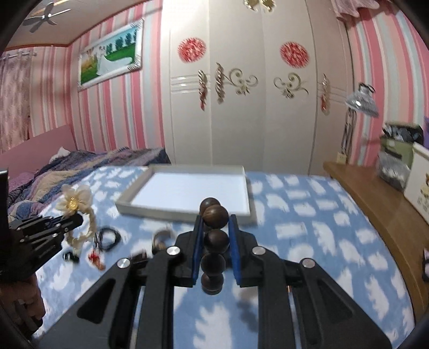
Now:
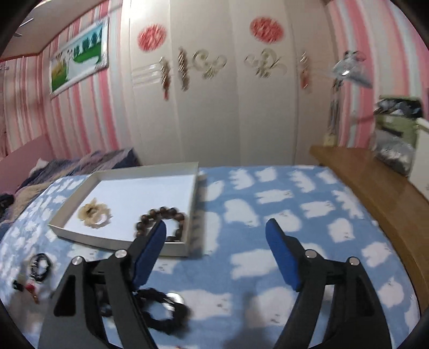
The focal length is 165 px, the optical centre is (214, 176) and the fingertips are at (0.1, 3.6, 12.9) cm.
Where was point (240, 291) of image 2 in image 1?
[282, 245]
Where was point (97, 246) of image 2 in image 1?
[171, 219]
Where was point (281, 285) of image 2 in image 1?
[305, 244]
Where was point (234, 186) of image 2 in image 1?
[270, 186]
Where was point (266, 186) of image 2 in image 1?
[292, 188]
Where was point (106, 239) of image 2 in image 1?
[181, 213]
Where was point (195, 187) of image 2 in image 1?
[246, 184]
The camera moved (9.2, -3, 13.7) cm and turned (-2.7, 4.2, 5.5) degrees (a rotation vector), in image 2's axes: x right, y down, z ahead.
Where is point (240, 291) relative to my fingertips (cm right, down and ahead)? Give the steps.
In image 1: (282, 245)
Lens distortion: too large to triangulate
Depth by eye ≈ 16.2 cm
Right of the camera ≈ 3.1 cm
Down from the camera ≈ 13.9 cm
Offset = (right, down, depth) - fingertips = (3.1, 13.9, 16.2) - (0.1, 3.6, 12.9) = (3.0, 10.3, 3.3) cm
Between the fingers? no
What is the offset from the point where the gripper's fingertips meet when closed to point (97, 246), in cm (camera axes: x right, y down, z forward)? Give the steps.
In image 1: (171, 219)
Lens distortion: too large to triangulate
Depth by eye ≈ 20.9 cm
Right of the camera ≈ -19.9 cm
Down from the camera ≈ 11.8 cm
Offset = (right, down, depth) - fingertips = (-19.9, 11.8, 20.9) - (0.1, 3.6, 12.9) = (-20.0, 8.2, 8.0) cm
Between the fingers? no
